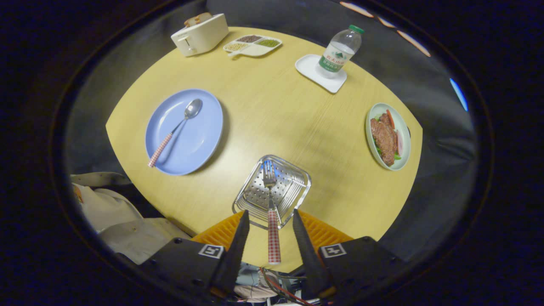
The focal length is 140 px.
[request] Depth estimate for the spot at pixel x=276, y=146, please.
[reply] about 28.4 cm
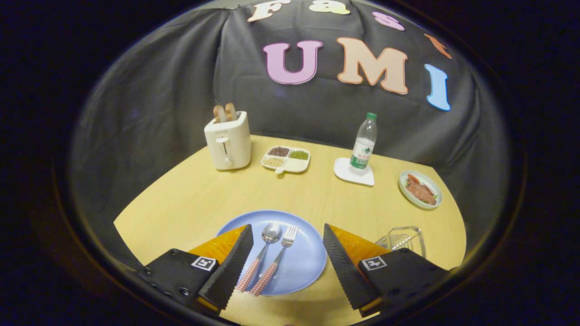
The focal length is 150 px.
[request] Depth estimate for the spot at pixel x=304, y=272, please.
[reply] about 19.3 cm
